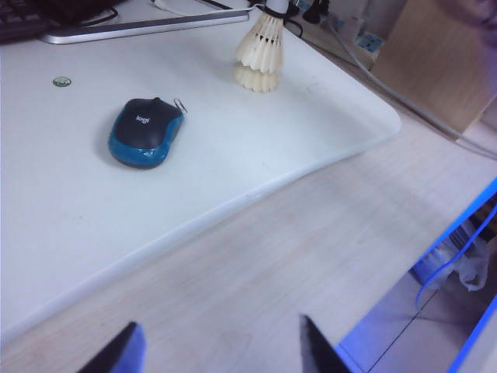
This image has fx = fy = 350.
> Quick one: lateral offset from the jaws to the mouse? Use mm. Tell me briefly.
Estimate: 94 mm left.
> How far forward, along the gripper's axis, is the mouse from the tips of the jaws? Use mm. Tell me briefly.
244 mm or so.
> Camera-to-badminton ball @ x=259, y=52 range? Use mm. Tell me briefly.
436 mm.
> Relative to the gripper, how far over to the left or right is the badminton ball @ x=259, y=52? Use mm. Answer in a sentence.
My estimate is 11 mm right.
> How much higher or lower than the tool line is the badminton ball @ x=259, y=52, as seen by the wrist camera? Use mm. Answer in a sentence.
Shift 14 mm up to line up.
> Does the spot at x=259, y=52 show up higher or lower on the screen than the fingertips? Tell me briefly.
In the photo, the spot at x=259, y=52 appears higher than the fingertips.
